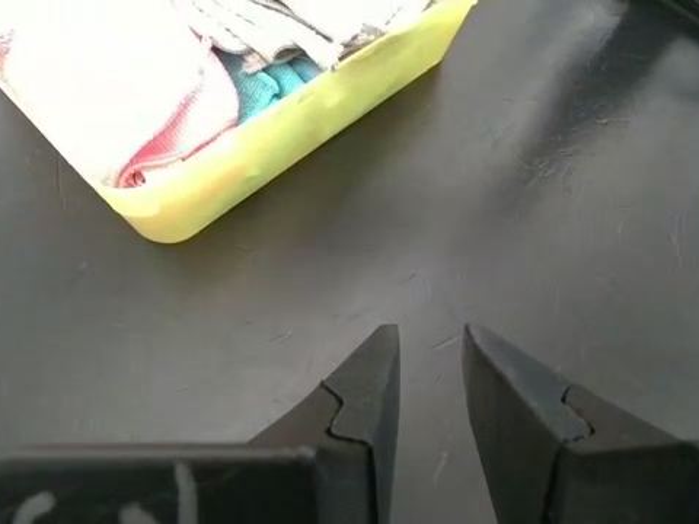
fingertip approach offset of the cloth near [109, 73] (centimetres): 12.1
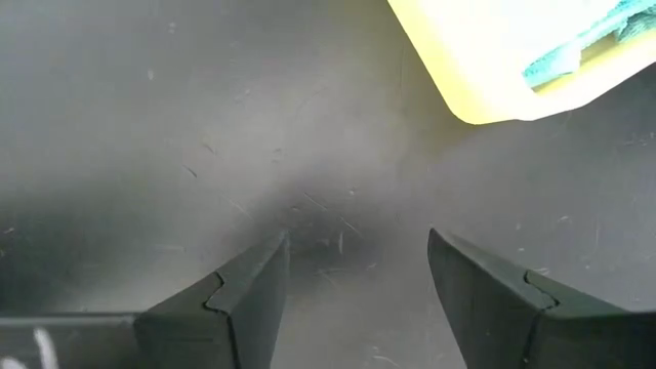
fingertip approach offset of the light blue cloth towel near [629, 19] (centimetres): 9.4
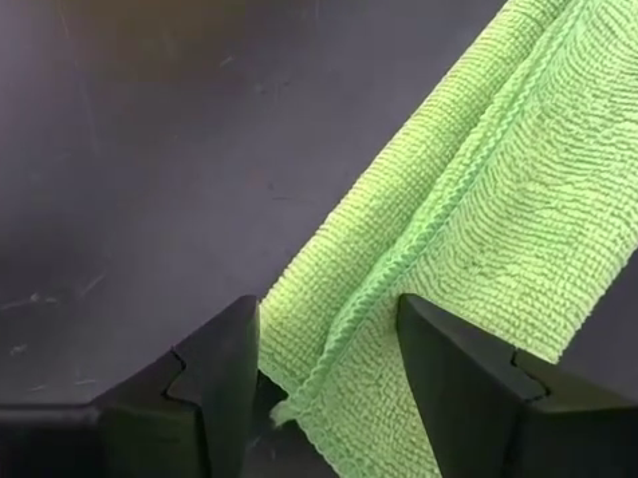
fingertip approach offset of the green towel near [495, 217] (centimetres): 2.8
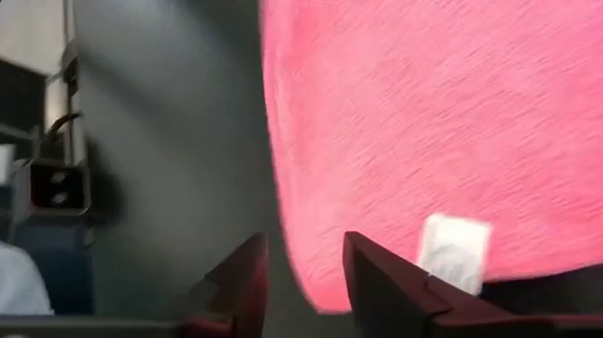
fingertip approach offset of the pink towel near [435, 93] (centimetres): 4.9
